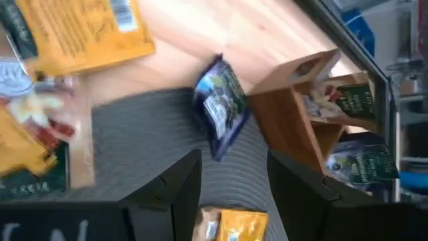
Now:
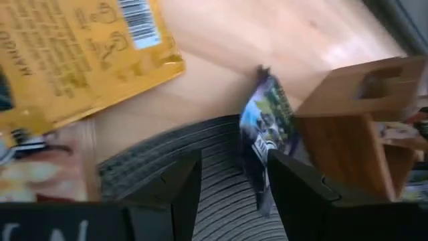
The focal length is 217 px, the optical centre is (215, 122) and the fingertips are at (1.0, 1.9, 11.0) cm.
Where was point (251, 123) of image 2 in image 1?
[204, 89]
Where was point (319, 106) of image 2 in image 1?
[264, 86]
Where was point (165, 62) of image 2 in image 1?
[141, 42]
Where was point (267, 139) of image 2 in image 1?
[217, 102]
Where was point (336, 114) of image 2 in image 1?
[273, 89]
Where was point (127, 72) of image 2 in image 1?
[113, 45]
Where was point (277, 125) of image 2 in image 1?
[228, 95]
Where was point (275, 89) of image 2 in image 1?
[228, 71]
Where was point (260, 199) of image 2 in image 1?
[213, 148]
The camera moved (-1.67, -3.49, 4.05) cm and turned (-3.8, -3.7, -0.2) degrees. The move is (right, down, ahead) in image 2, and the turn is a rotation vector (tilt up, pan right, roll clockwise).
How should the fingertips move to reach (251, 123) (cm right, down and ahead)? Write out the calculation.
Match in image 1: (204, 89)
Lens distortion: small
Corrected for the turn = (204, 89) rotated by (3.8, 3.7, 0.2) degrees = (218, 74)
Disparity in y = 74 - 123 = -49 px
Pixels from centre = 74 - 122 = -48 px
Depth = (focal length × move down - pixels from centre × move ahead) / disparity = (217 × (-3.49) - (-48) × 4.05) / (-49) = (-757.33 - (-194.4)) / (-49) = -562.93 / (-49) = 11.5 cm
Right of the camera = (x - centre x) × depth / focal length = (251 - 215) × 11.5 / 217 = 1.9 cm
Down from the camera = (y - centre y) × depth / focal length = (123 - 122) × 11.5 / 217 = 0.1 cm
From the fingertips = (right, down, depth) - fingertips = (1.9, 0.1, 11.5) - (1.0, 1.9, 11.0) = (0.9, -1.8, 0.5) cm
Between the fingers? maybe
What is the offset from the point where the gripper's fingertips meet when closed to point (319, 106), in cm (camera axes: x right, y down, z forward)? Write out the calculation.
Match in image 1: (264, 86)
Lens distortion: small
Corrected for the turn = (264, 86) rotated by (3.8, 3.7, 0.2) degrees = (280, 70)
Disparity in x = 280 - 319 = -39 px
Pixels from centre = 280 - 215 = 65 px
Depth = (focal length × move right - pixels from centre × move ahead) / disparity = (217 × (-1.67) - 65 × 4.05) / (-39) = (-362.39 - 263.25) / (-39) = -625.64 / (-39) = 16.0 cm
Right of the camera = (x - centre x) × depth / focal length = (319 - 215) × 16.0 / 217 = 7.7 cm
Down from the camera = (y - centre y) × depth / focal length = (106 - 122) × 16.0 / 217 = -1.2 cm
From the fingertips = (right, down, depth) - fingertips = (7.7, -1.2, 16.0) - (1.0, 1.9, 11.0) = (6.7, -3.1, 5.0) cm
Between the fingers? no
